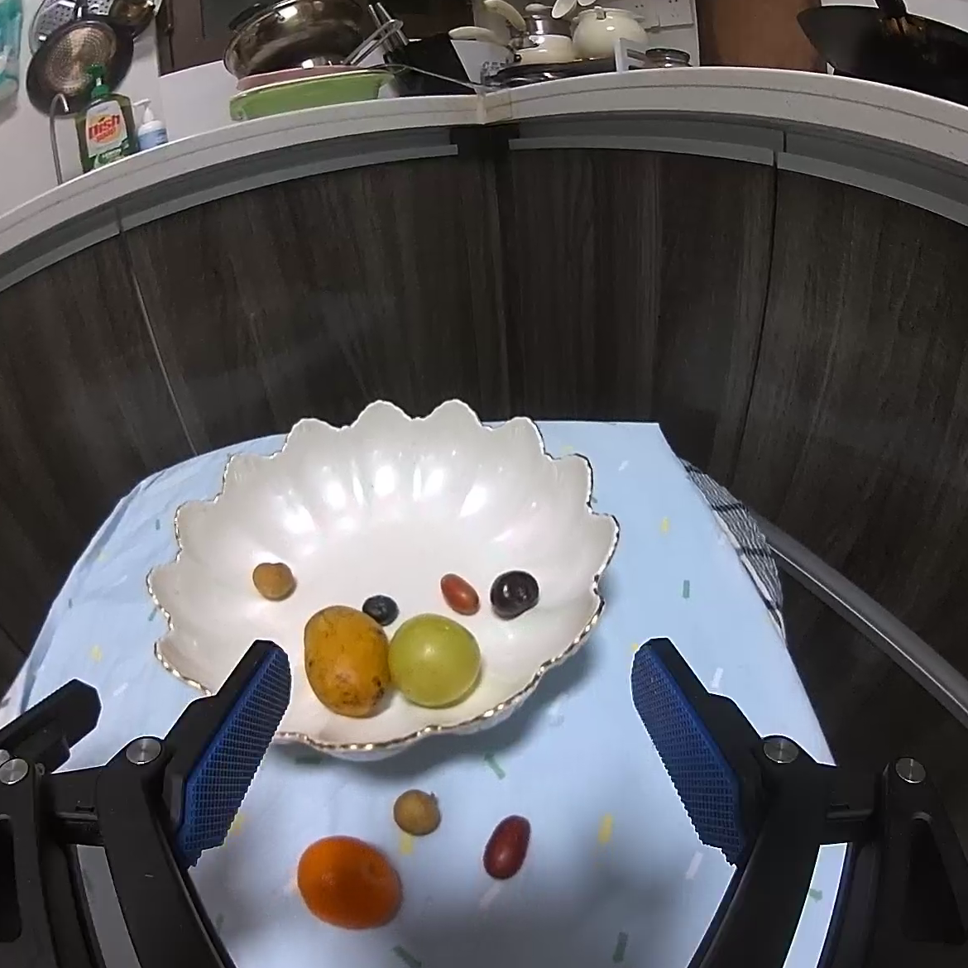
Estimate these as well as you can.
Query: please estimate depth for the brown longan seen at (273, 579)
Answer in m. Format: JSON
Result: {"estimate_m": 0.322}
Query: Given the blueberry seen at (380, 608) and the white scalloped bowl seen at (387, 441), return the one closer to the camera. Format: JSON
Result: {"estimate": "blueberry"}
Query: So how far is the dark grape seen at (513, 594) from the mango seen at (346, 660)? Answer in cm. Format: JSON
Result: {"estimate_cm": 10.4}
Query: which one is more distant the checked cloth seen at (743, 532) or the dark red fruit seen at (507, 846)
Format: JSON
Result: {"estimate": "checked cloth"}
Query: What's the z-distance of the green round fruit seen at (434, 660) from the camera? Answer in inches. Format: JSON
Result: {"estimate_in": 9.5}
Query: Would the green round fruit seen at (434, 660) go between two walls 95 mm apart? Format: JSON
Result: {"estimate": true}
